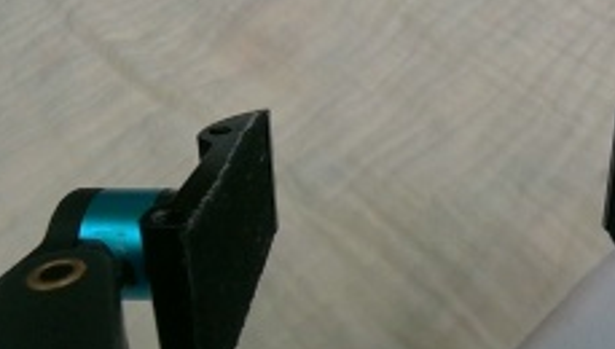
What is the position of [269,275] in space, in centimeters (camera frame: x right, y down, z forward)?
(-0.9, 2.6, 15.9)

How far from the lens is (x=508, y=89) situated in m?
0.169

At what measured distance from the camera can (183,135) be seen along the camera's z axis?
193 mm

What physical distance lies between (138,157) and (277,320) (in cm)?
7.5

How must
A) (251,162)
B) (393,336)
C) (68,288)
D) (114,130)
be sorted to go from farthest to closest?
(114,130)
(393,336)
(251,162)
(68,288)

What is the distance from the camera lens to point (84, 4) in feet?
0.802

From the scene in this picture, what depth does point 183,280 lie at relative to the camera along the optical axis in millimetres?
71

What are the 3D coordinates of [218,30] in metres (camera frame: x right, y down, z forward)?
(-0.032, -0.053, 0.216)

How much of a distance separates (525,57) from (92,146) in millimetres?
142

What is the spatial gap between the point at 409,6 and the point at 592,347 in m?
0.124

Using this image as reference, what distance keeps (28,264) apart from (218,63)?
0.469 feet

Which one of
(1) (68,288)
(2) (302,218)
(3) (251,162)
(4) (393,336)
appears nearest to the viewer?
(1) (68,288)

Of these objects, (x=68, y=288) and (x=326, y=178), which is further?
(x=326, y=178)

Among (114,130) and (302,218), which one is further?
(114,130)

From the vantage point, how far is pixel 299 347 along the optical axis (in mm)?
147

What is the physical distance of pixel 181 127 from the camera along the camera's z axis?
7.68 inches

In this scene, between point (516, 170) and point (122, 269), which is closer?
point (122, 269)

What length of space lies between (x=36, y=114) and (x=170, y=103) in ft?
0.166

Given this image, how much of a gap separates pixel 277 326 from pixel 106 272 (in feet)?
0.286

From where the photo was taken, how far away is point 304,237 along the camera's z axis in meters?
0.162

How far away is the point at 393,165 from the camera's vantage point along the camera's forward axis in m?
0.166

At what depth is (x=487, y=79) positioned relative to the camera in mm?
173

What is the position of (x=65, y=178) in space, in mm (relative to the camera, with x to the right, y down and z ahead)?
(-76, 1, 196)
